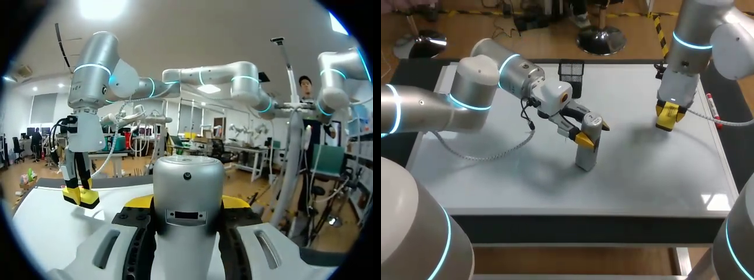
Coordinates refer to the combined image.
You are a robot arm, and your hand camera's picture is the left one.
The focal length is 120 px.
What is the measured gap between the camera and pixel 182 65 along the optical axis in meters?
2.551

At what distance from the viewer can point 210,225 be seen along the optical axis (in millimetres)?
71

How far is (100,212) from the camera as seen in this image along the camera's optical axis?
22.5cm

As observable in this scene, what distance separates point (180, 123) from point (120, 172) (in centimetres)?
401.1

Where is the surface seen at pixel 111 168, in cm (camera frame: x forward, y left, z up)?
(247.8, 185.2, -58.0)

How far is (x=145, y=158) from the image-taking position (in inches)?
168.42

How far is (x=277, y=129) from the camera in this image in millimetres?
3534

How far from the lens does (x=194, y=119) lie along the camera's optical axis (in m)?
5.107

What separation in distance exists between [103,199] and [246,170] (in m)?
3.490

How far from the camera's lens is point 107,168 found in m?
2.452

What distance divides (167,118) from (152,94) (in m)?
1.432

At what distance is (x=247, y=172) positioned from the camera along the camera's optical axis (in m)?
3.214

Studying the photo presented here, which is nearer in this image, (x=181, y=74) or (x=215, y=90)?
(x=181, y=74)

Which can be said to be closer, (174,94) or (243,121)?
(174,94)

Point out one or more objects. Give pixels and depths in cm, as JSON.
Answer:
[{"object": "probe", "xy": [188, 192], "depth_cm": 6.9}]

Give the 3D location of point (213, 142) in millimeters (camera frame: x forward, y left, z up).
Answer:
(3404, -687, 52)

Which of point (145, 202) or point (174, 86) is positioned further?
point (174, 86)

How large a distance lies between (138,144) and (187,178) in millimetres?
4871
